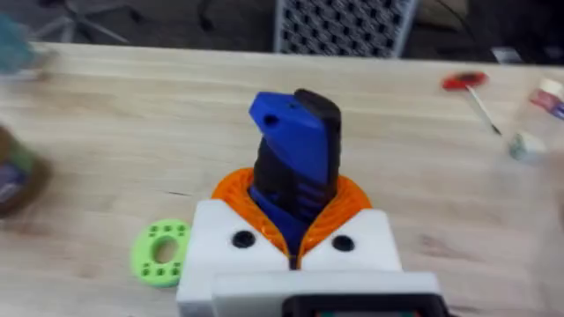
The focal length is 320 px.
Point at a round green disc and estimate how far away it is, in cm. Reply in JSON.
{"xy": [169, 230], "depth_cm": 45.2}
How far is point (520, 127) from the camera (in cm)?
53.0
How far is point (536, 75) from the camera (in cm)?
58.8
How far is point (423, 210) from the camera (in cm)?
46.2
